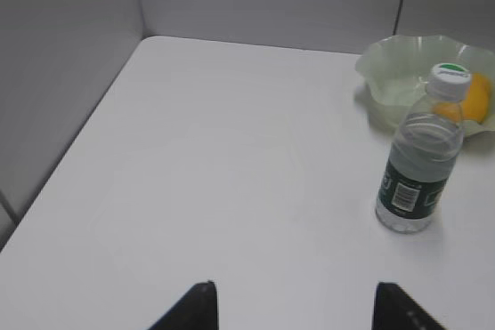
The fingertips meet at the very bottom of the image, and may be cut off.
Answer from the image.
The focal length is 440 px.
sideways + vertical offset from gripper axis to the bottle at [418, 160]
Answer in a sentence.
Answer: Move the gripper 11.4 cm right and 3.6 cm down.
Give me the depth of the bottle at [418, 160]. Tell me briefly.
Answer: Depth: 38.8 cm.
